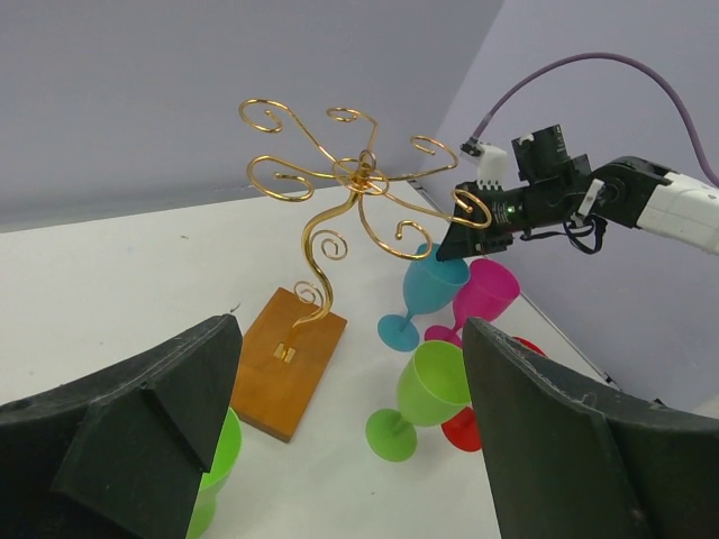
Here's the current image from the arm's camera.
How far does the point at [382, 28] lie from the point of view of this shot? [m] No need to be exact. 0.76 meters.
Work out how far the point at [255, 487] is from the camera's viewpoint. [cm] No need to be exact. 49 centimeters.
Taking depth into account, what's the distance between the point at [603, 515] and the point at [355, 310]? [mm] 669 millimeters.
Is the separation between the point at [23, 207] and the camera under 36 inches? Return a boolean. True
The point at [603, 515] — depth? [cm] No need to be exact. 7 centimeters.
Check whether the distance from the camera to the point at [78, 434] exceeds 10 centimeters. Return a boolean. False
